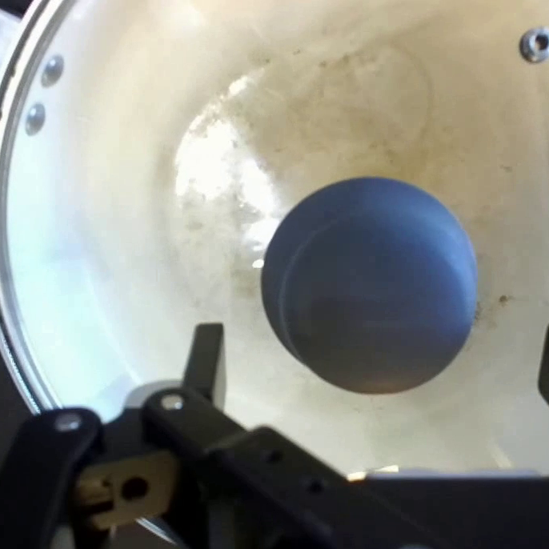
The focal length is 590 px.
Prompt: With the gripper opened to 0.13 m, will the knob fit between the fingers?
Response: Yes

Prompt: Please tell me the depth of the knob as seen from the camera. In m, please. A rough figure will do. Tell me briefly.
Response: From where the picture was taken, the knob is about 0.17 m away.

